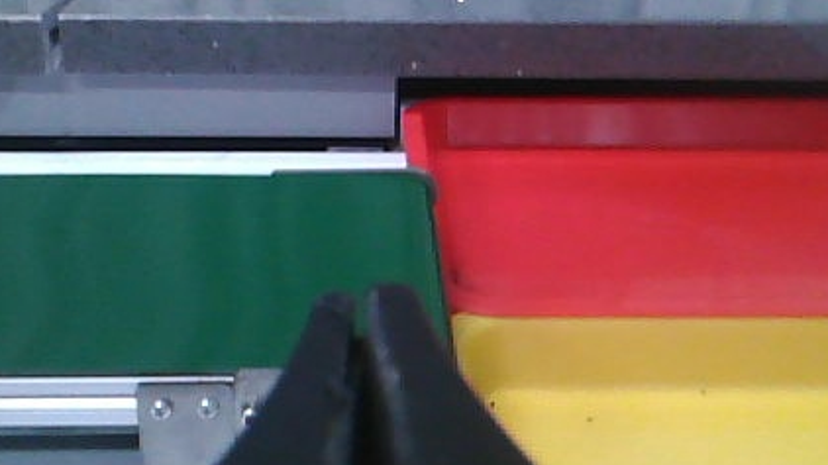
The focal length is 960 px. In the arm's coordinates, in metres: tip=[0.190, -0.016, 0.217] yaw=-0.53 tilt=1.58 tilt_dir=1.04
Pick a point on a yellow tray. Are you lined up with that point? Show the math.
Yellow tray: pixel (762, 456)
Where the gripper would land if lowered vertically: below the picture
Gap right in the picture ≈ 0.145 m
Gap up in the picture ≈ 0.221 m
Picture right, in the arm's axes = (cos(yaw), sin(yaw)) = (cos(-0.53), sin(-0.53)) = (0.863, -0.506)
Picture up, in the arm's axes = (-sin(yaw), cos(yaw)) = (0.506, 0.863)
Move = gap right · picture right + gap up · picture up = 0.145 · (0.863, -0.506) + 0.221 · (0.506, 0.863) = (0.237, 0.117) m
Goal = tip + move = (0.190, -0.016) + (0.237, 0.117) = (0.427, 0.101) m
Length of the move = √(0.237² + 0.117²) = 0.264 m
Lined up (within 0.02 m)? 0.264 ≥ 0.02, so no
